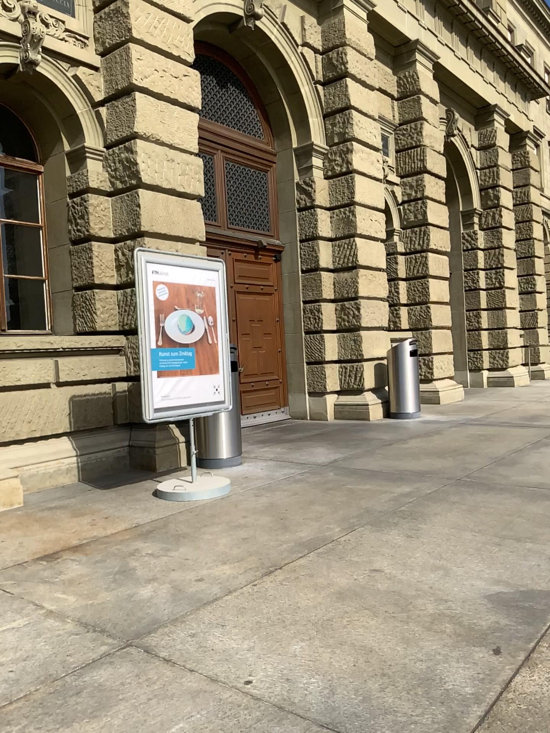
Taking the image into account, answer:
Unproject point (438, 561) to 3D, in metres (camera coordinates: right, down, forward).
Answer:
(0.86, 1.07, 3.21)

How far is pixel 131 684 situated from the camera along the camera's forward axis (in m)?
2.23

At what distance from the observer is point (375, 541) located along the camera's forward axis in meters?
3.62

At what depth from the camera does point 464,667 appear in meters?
2.21

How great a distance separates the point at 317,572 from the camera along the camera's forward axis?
3201mm

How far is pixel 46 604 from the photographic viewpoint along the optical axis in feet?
9.59

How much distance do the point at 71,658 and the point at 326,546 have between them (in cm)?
162

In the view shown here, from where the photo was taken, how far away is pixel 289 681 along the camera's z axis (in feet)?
7.17

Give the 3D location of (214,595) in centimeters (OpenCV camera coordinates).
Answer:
(-29, 115, 298)

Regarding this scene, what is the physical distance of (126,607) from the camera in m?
2.88

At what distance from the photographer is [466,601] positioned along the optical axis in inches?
107

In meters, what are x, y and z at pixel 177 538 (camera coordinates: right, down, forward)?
(-0.62, 1.15, 3.92)

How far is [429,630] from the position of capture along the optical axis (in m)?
2.49

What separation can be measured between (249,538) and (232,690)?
5.59ft
